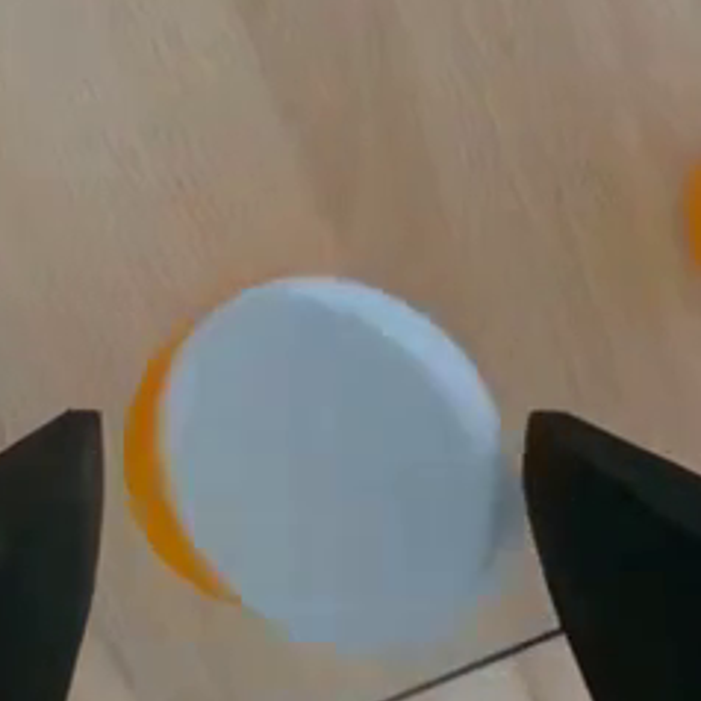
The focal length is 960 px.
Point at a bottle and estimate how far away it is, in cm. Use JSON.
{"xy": [307, 469], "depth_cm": 8.9}
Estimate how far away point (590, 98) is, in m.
0.184
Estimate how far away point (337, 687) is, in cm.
19.4
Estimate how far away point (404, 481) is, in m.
0.088
